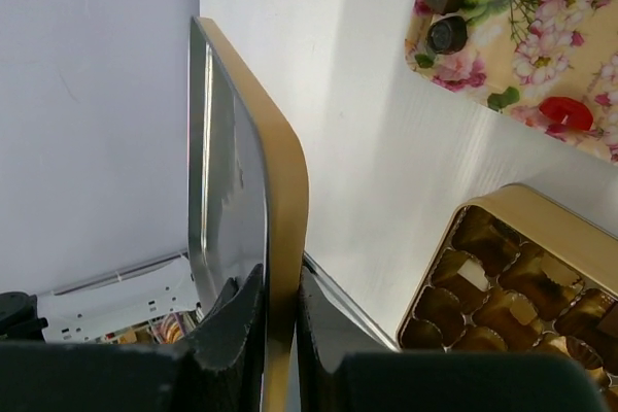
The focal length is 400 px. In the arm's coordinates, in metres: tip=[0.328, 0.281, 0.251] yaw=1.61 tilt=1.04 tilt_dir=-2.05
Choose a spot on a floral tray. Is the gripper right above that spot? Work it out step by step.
Floral tray: pixel (541, 29)
Where the gripper would land: (575, 166)
Offset right in the image ~ -0.041 m
Offset up in the image ~ 0.084 m
Image right, in the arm's axes = (cos(yaw), sin(yaw)) = (cos(1.61), sin(1.61)) = (-0.039, 0.999)
Image up, in the arm's axes = (-sin(yaw), cos(yaw)) = (-0.999, -0.039)
Move = offset right * image right + offset up * image up = -0.041 * (-0.039, 0.999) + 0.084 * (-0.999, -0.039) = (-0.082, -0.044) m
Target = tip + move = (0.328, 0.281) + (-0.082, -0.044) = (0.246, 0.237) m
Length of the move = sqrt((-0.082)**2 + (-0.044)**2) = 0.093 m
Lined up (within 0.02 m)? 0.093 >= 0.02, so no
